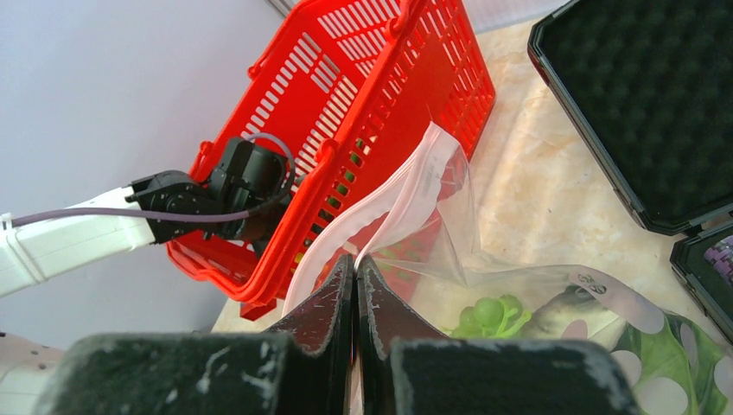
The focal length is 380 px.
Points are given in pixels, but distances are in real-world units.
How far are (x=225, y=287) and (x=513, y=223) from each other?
0.330m

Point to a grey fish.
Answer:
(566, 311)

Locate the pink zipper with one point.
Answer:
(380, 203)

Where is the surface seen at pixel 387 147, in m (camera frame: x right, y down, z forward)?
(0.022, -0.065, 0.390)

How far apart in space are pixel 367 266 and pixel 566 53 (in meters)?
0.306

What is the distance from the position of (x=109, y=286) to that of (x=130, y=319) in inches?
3.07

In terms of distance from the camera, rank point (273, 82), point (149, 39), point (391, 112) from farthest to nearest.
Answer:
point (149, 39) > point (273, 82) > point (391, 112)

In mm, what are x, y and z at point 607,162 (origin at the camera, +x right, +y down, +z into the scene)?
(203, -40, 313)

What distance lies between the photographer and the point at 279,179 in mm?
447

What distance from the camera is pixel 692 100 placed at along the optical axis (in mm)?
299

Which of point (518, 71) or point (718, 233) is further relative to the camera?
point (518, 71)

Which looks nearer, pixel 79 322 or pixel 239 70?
pixel 79 322

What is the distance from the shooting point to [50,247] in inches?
13.48

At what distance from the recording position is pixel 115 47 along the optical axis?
0.660m

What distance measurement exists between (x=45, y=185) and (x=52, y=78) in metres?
0.177

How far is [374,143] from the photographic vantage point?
1.229 ft

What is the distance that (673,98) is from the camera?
0.304 metres

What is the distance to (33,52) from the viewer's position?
0.590 m

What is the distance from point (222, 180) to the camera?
420 millimetres
